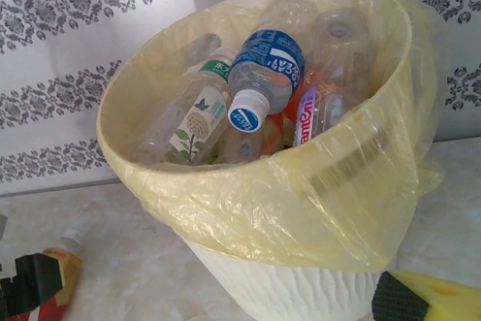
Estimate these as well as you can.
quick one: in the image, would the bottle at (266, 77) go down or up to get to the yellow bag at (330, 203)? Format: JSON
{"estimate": "down"}

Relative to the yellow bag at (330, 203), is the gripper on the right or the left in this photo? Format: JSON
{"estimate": "left"}

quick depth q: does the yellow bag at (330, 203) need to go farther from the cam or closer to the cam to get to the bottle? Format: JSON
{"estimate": "farther"}

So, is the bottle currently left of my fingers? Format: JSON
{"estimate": false}

